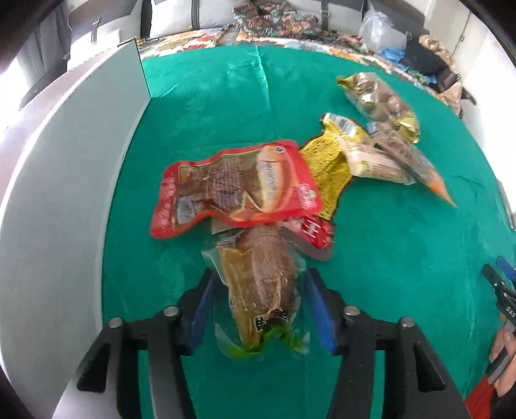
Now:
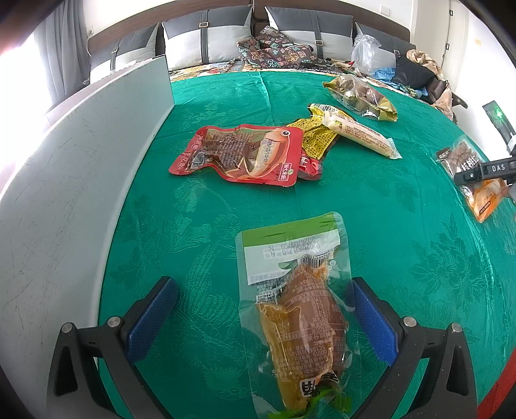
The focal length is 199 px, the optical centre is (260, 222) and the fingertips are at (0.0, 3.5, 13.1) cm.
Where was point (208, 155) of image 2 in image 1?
[196, 201]
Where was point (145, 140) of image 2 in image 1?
[114, 167]
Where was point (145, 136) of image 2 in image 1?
[113, 157]
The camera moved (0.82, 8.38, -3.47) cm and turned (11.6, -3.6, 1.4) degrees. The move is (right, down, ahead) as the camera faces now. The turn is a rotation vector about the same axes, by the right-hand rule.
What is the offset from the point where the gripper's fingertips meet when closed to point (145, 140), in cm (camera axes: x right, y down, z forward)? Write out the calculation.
Same point in image 1: (114, 167)
Lens distortion: too large to triangulate
Depth ≈ 20.3 cm
Right of the camera ≈ -14.4 cm
Down from the camera ≈ -10.3 cm
From the fingertips = (right, down, depth) - fingertips = (-14.4, -10.3, 20.3) - (0.0, 3.5, 13.1) = (-14.4, -13.8, 7.2) cm
Would the fingertips close on that exact spot? no
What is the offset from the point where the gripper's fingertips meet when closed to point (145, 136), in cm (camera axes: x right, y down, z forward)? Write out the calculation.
Same point in image 1: (113, 157)
Lens distortion: too large to triangulate
Depth ≈ 20.4 cm
Right of the camera ≈ -14.6 cm
Down from the camera ≈ -11.0 cm
From the fingertips = (right, down, depth) - fingertips = (-14.6, -11.0, 20.4) - (0.0, 3.5, 13.1) = (-14.6, -14.5, 7.3) cm
Would the fingertips close on that exact spot? no
